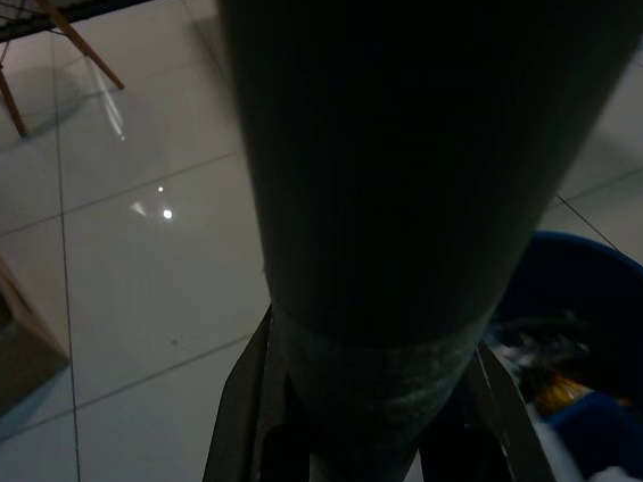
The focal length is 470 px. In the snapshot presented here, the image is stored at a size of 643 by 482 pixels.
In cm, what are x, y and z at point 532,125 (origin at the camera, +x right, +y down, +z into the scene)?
(2.0, -1.1, 4.3)

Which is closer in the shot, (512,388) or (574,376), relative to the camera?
(512,388)

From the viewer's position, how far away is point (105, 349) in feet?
2.965

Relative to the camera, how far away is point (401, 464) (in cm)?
7.7

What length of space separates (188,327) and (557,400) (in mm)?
661

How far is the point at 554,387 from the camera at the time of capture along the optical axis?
61.2 cm

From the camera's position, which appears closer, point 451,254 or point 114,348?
point 451,254

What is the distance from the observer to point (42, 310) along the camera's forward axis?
3.188ft

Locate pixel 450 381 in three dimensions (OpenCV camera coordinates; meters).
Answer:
(0.017, 0.019, 0.062)

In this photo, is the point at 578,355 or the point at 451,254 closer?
the point at 451,254

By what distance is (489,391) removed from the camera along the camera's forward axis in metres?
0.070

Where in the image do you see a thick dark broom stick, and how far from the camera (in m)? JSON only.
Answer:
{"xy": [418, 198], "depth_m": 0.046}

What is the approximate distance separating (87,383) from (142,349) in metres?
0.115

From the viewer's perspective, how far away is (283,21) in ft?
0.141

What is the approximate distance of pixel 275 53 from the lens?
1.75 inches

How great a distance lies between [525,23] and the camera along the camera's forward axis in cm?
4.0

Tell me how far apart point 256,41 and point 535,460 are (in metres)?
0.064
